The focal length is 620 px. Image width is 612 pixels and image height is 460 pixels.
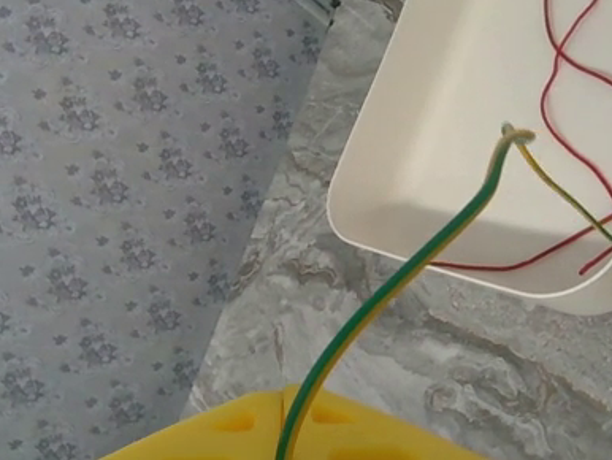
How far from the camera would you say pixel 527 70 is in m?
0.530

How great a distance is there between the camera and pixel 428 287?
20.88 inches

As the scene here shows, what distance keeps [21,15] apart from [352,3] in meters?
0.388

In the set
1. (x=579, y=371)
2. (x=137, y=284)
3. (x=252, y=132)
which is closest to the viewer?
(x=579, y=371)

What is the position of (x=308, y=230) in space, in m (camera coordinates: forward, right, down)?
(0.664, 0.002, 0.000)

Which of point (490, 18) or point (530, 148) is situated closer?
point (530, 148)

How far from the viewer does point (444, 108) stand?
583 mm

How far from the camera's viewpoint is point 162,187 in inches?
28.60

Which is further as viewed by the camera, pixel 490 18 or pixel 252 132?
pixel 252 132

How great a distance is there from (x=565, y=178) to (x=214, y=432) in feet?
1.475

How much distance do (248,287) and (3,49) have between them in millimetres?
358

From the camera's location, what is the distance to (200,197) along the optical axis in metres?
0.762

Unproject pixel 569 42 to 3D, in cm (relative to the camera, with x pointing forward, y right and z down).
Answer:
(50.9, 21.7, -15.5)

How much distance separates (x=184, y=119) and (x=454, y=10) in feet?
1.095

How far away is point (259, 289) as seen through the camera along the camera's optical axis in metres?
0.688

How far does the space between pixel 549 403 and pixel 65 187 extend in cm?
50.4

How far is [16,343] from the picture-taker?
641 mm

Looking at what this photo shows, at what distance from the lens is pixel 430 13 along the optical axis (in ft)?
1.864

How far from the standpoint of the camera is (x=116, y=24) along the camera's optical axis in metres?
0.664

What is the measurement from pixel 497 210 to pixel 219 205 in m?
0.381

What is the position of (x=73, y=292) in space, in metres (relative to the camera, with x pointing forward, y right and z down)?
(0.674, -0.256, 0.069)

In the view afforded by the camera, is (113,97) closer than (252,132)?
Yes

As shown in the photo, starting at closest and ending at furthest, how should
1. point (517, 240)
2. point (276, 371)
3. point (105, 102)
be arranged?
point (517, 240) → point (276, 371) → point (105, 102)
